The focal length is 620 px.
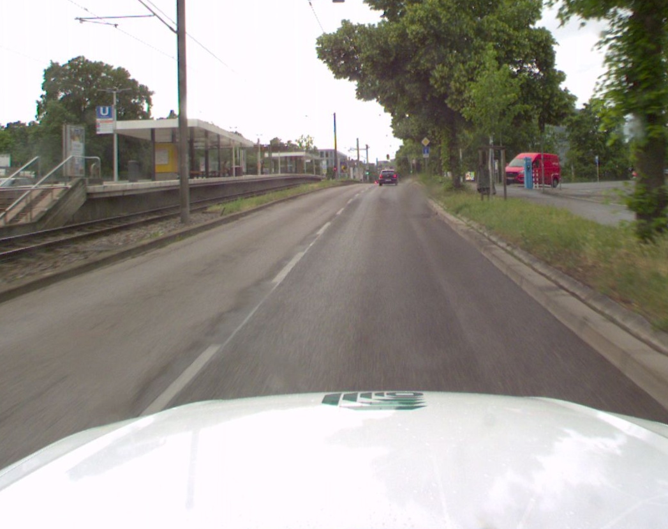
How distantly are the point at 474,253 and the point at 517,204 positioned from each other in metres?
6.66

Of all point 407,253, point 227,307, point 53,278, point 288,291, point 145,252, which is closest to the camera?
point 227,307

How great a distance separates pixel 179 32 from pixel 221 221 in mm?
5541

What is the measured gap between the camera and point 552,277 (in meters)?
7.56

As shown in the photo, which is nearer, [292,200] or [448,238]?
[448,238]

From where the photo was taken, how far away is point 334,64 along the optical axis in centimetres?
2748

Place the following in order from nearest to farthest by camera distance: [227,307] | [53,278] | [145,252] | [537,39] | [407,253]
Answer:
[227,307], [53,278], [407,253], [145,252], [537,39]

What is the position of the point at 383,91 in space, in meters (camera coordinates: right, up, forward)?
(2.60, 8.95, 31.41)

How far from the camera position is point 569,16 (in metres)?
9.07

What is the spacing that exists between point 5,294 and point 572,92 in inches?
1003

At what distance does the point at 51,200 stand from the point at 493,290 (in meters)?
14.3

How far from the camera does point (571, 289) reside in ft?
22.4

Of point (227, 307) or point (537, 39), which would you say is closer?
point (227, 307)

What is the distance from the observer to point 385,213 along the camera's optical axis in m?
19.9

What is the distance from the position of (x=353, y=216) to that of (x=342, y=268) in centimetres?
953

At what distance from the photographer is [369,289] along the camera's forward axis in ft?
26.1

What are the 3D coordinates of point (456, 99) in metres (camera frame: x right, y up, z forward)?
(5.11, 6.70, 24.76)

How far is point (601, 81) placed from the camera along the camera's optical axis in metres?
7.78

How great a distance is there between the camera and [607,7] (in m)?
8.62

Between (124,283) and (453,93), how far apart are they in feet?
62.1

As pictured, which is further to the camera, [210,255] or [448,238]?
[448,238]

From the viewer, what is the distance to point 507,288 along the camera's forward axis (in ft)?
25.6

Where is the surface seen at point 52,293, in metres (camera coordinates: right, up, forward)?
(-3.57, -0.32, 8.26)
